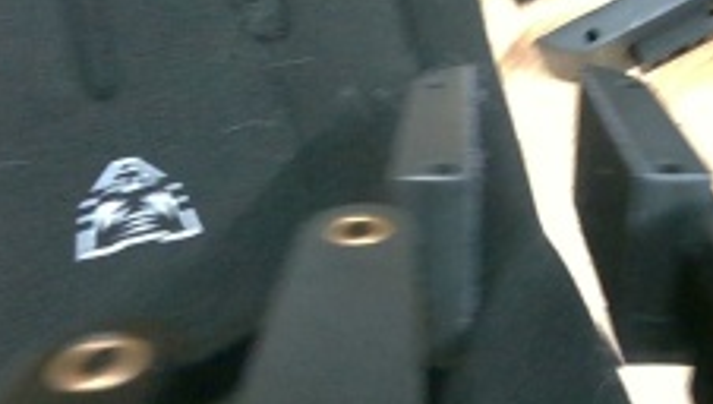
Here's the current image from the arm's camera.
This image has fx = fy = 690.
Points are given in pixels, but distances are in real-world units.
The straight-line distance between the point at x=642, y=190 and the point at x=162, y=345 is 5.4 cm.
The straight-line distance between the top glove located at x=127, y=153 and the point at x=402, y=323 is 9.6 cm.
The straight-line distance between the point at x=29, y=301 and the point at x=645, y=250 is 9.4 cm.
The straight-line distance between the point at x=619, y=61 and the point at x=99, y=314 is 11.4 cm.
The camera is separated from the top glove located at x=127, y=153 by 14.4 cm.
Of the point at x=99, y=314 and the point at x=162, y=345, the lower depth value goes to the point at x=162, y=345.
